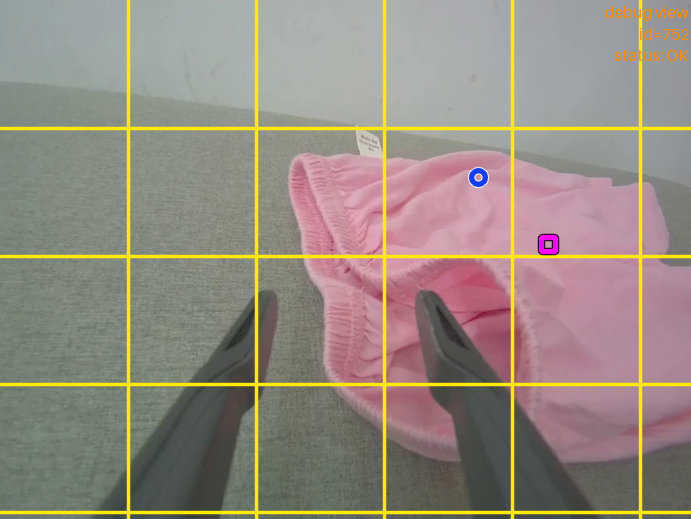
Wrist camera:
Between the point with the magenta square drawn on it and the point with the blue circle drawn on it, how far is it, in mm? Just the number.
77
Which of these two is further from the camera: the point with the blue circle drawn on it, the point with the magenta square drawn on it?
point with the blue circle drawn on it
